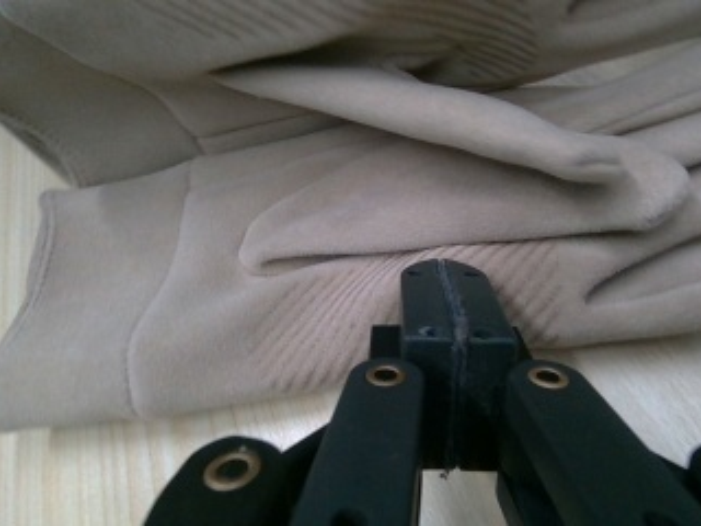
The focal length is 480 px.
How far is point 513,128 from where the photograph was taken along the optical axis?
0.302ft

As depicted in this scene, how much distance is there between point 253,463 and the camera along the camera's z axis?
0.055 meters

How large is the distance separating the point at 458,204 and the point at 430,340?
0.047 metres

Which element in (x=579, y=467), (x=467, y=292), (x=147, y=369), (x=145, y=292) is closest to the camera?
(x=579, y=467)

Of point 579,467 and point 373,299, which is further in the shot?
point 373,299

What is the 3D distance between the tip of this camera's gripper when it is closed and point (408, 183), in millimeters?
30

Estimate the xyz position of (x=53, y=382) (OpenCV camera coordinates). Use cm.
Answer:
(-6.8, 2.8, 11.6)

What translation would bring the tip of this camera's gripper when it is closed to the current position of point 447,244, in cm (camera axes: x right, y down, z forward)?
(0.4, -1.1, -0.4)

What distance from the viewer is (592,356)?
0.103 m

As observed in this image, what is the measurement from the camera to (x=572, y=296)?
3.79 inches

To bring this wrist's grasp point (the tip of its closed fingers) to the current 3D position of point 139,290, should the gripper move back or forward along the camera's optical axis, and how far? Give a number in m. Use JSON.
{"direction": "forward", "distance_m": 0.020}

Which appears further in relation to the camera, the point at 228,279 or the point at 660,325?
the point at 228,279

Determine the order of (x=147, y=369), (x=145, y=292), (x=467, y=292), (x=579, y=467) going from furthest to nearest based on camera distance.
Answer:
(x=145, y=292), (x=147, y=369), (x=467, y=292), (x=579, y=467)

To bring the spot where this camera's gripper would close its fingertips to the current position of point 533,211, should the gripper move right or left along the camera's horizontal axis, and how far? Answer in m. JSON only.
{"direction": "right", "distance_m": 0.022}

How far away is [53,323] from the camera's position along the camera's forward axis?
130 millimetres

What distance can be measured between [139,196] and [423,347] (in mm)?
124

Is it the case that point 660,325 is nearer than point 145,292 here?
Yes

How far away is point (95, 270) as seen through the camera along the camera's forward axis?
0.467 feet

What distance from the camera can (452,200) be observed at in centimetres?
11.1

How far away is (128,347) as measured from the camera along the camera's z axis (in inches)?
4.42

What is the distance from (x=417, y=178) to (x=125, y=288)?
0.274ft

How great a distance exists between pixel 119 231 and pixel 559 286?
5.01 inches

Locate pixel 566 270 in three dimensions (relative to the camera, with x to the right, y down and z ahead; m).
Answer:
(0.046, 0.002, 0.097)

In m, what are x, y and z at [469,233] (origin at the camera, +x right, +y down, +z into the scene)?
(0.027, -0.007, 0.104)

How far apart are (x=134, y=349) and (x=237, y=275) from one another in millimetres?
28

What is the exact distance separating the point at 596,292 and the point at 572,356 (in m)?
0.016

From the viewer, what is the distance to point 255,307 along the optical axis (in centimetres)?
11.0
